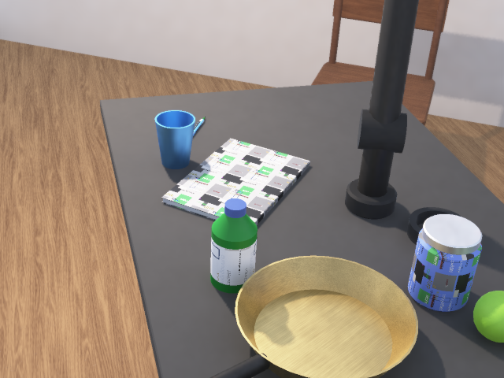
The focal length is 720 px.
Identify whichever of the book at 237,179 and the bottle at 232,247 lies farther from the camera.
The book.
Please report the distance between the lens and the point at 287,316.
988 millimeters.
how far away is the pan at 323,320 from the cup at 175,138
459 millimeters.
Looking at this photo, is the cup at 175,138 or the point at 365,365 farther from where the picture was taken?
The cup at 175,138.
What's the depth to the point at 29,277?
2359 millimeters.
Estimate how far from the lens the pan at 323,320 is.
985 millimeters.
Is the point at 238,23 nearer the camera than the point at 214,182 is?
No.
